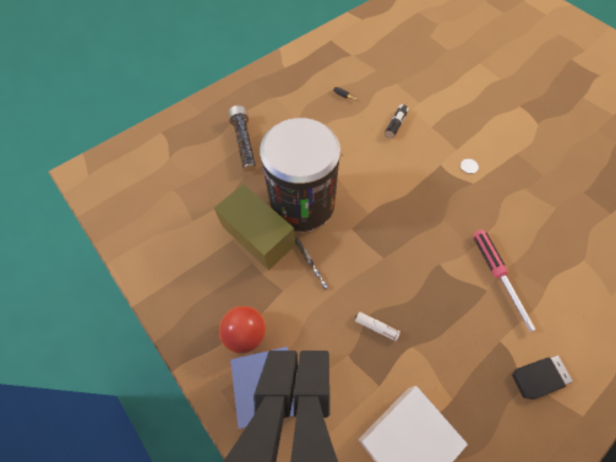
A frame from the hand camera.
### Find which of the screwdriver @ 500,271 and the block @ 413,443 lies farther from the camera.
The screwdriver is the more distant one.

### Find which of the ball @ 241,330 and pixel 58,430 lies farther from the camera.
Pixel 58,430 is the more distant one.

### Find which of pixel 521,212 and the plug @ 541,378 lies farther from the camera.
Pixel 521,212 is the more distant one.

